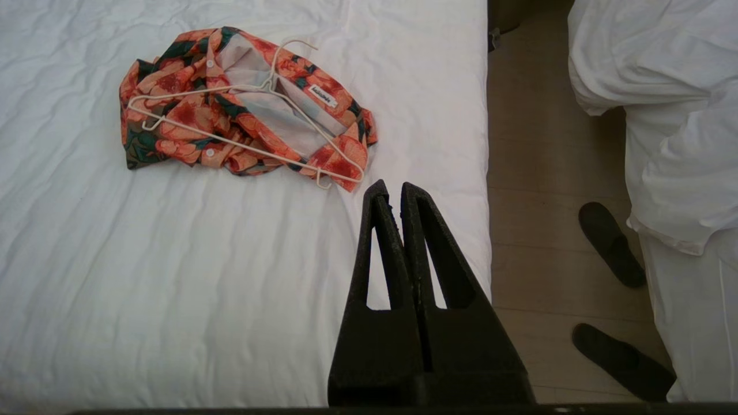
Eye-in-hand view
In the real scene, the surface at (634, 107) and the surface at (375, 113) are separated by 72 cm, point to point.
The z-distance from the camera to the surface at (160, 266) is 52 cm.
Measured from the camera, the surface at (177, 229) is 54 cm away.
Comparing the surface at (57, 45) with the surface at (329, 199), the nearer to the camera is the surface at (329, 199).
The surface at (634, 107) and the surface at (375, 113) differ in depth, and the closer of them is the surface at (375, 113).
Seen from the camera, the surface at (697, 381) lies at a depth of 66 cm.
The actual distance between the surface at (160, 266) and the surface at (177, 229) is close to 6 cm.
